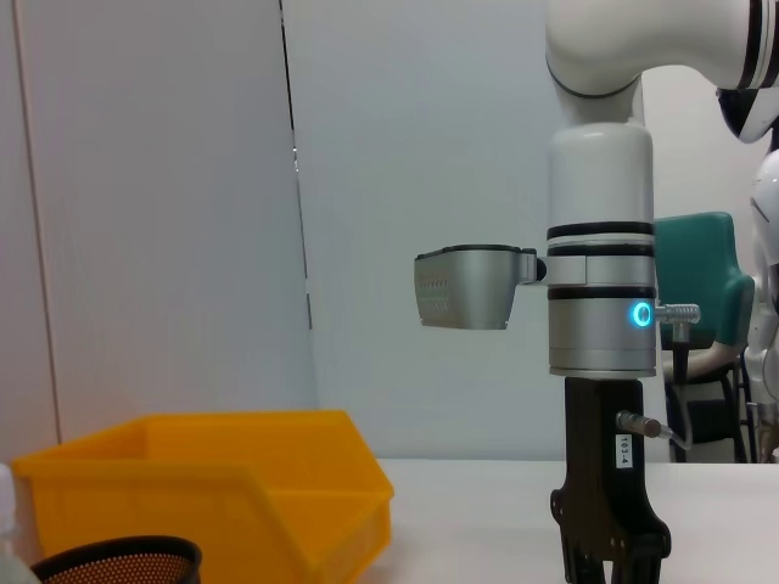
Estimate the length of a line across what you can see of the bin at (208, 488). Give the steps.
Real size ≈ 24.5 cm
Edges: (29, 497), (392, 497)
Apparent size = 392 - 29 = 363 px
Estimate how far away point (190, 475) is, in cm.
44.7
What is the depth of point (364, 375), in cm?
89.4
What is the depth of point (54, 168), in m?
0.55
